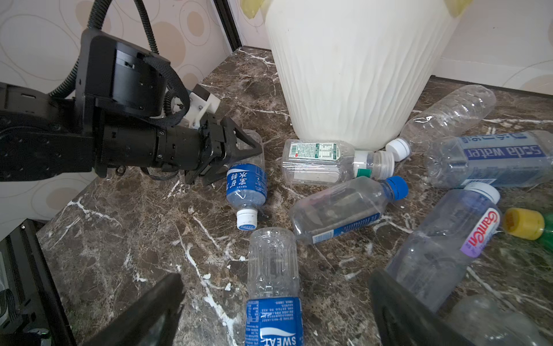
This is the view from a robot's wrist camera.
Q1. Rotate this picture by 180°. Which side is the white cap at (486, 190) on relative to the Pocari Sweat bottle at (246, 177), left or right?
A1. left

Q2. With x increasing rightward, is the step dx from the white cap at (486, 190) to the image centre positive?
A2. no

